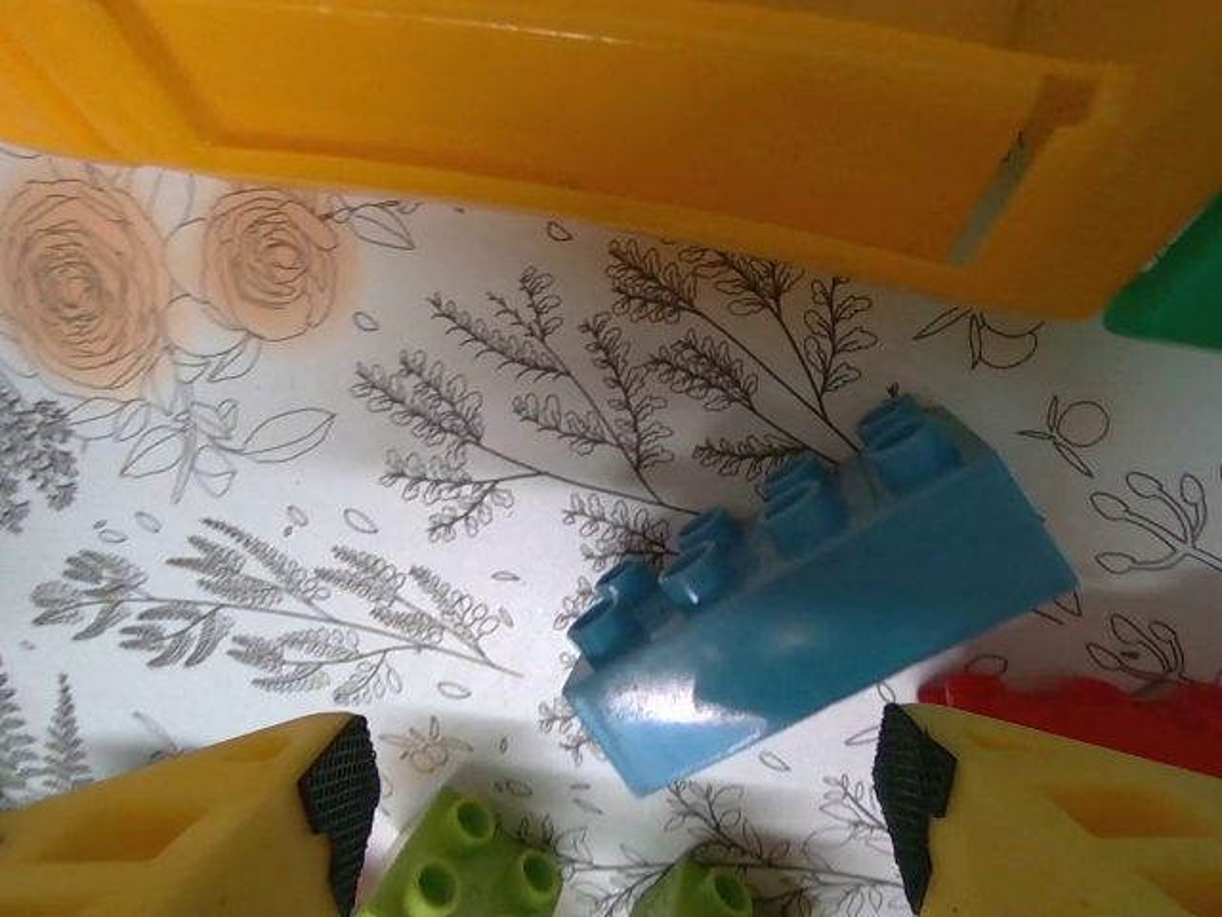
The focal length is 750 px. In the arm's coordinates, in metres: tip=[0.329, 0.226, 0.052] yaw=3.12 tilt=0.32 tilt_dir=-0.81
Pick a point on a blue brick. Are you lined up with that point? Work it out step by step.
Blue brick: at (821, 593)
Going straight down, the gripper lands at: (649, 678)
Offset right in the image: about 0.024 m
Offset up in the image: about 0.016 m
Image right, in the arm's axes = (cos(yaw), sin(yaw)) = (cos(3.12), sin(3.12)) = (-1.000, 0.022)
Image up, in the arm's axes = (-sin(yaw), cos(yaw)) = (-0.022, -1.000)
Move = offset right * image right + offset up * image up = 0.024 * (-1.000, 0.022) + 0.016 * (-0.022, -1.000) = (-0.024, -0.015) m
New position = tip + move = (0.329, 0.226) + (-0.024, -0.015) = (0.305, 0.211) m
Length of the move = sqrt((-0.024)^2 + (-0.015)^2) = 0.028 m
Lined up (within 0.02 m)? 0.028 >= 0.02, so no
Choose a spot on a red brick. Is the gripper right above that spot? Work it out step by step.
Red brick: at (1070, 698)
Going straight down, the gripper lands at: (649, 678)
Offset right in the image: about 0.063 m
Offset up in the image: about -0.008 m
Image right, in the arm's axes = (cos(yaw), sin(yaw)) = (cos(3.12), sin(3.12)) = (-1.000, 0.022)
Image up, in the arm's axes = (-sin(yaw), cos(yaw)) = (-0.022, -1.000)
Move = offset right * image right + offset up * image up = 0.063 * (-1.000, 0.022) + (-0.008) * (-0.022, -1.000) = (-0.063, 0.009) m
New position = tip + move = (0.329, 0.226) + (-0.063, 0.009) = (0.266, 0.235) m
Length of the move = sqrt((-0.063)^2 + 0.009^2) = 0.064 m
Lined up (within 0.02 m)? 0.064 >= 0.02, so no
